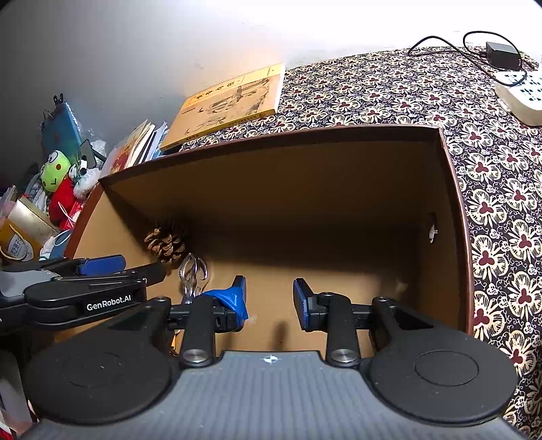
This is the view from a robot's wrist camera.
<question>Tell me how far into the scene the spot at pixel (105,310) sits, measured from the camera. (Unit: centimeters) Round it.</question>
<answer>about 12 centimeters</answer>
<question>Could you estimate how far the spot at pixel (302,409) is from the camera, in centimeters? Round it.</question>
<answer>about 4 centimeters</answer>
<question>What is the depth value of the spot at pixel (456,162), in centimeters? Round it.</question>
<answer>about 20 centimeters</answer>
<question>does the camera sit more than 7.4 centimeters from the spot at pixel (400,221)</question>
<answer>yes</answer>
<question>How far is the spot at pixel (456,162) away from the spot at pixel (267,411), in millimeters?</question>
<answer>about 270 millimeters</answer>
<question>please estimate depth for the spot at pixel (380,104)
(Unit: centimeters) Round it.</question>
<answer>about 29 centimeters</answer>
